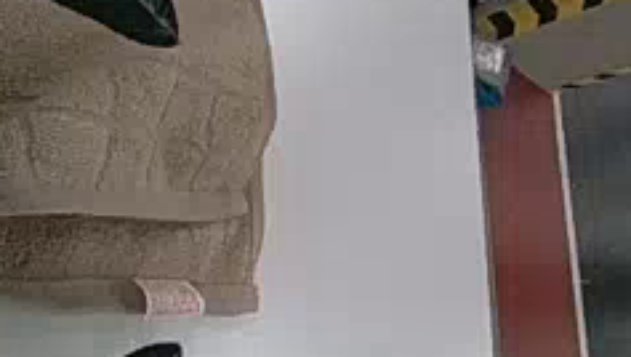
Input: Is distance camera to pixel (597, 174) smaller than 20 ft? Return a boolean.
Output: true
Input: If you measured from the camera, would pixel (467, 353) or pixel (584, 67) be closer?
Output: pixel (467, 353)
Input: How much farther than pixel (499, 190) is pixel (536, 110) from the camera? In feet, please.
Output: approximately 1.6 ft
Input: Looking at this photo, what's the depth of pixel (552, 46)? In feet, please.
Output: approximately 8.0 ft
